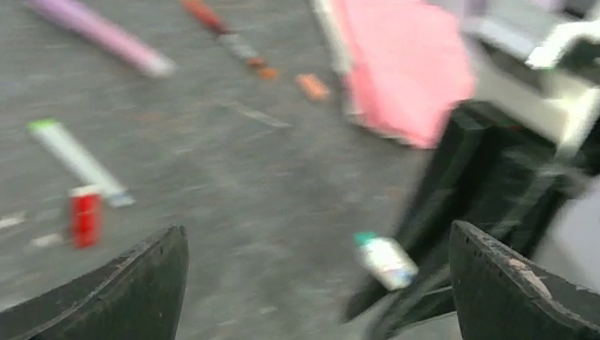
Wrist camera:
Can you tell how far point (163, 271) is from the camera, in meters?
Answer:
0.126 m.
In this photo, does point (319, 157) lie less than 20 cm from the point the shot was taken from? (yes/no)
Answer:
No.
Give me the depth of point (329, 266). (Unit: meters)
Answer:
0.434 m.
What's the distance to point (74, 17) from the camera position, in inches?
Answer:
16.0 in.
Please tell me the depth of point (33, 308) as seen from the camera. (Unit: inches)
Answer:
3.5 in.
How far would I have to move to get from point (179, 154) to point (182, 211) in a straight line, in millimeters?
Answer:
52 mm.
